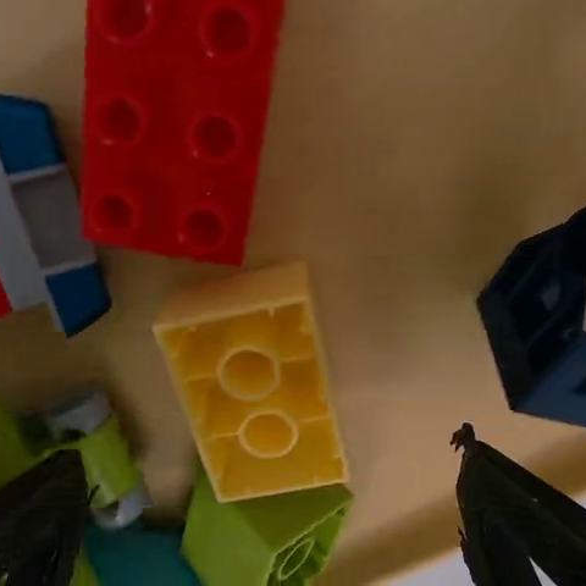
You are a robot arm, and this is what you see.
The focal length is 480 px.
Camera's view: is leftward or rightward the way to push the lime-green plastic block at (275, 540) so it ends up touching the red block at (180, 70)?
leftward
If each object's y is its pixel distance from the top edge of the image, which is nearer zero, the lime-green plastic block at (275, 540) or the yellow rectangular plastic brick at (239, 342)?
the yellow rectangular plastic brick
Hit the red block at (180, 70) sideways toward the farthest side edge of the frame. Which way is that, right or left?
right
